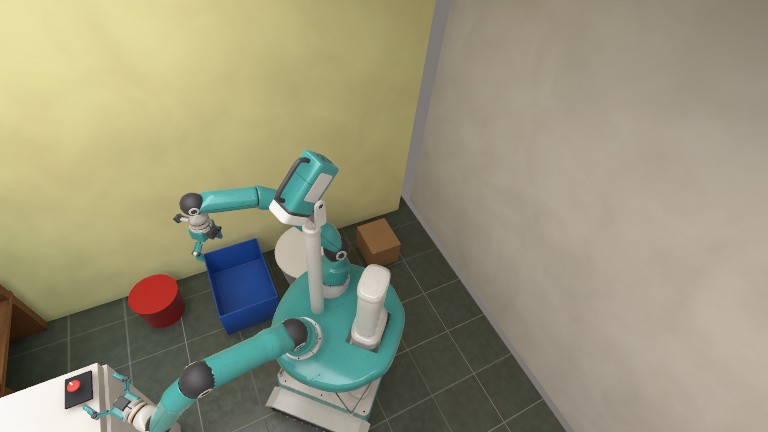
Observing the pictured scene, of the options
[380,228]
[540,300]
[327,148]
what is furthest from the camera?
[380,228]

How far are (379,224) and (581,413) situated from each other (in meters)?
1.654

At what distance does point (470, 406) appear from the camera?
7.434 feet

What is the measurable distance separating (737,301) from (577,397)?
43.24 inches

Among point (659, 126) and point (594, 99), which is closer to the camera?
point (659, 126)

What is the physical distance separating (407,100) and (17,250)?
2.191 m

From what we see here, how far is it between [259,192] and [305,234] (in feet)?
0.752

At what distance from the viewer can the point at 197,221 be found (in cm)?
122.8

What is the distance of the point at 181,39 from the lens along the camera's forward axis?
1.599m

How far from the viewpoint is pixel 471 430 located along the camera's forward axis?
218.3cm

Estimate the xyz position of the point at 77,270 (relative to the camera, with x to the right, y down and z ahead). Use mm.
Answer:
(-1709, 304, 2187)

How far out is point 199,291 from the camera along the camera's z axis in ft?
8.456

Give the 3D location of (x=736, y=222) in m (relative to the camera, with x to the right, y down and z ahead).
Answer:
(1.097, 0.020, 1.221)

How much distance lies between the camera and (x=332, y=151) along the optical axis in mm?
2421

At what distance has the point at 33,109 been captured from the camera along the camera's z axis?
1539 millimetres

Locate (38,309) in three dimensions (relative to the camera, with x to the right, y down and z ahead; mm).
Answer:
(-1990, 538, 2258)

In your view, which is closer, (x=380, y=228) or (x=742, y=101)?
(x=742, y=101)

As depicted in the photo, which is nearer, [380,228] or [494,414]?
[494,414]

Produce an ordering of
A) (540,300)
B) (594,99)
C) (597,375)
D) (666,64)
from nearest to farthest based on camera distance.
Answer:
1. (666,64)
2. (594,99)
3. (597,375)
4. (540,300)

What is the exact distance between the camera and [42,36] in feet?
4.566

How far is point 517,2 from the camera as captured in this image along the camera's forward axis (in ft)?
5.656

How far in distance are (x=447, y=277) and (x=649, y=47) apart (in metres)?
1.876

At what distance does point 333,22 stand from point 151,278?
181.4 centimetres
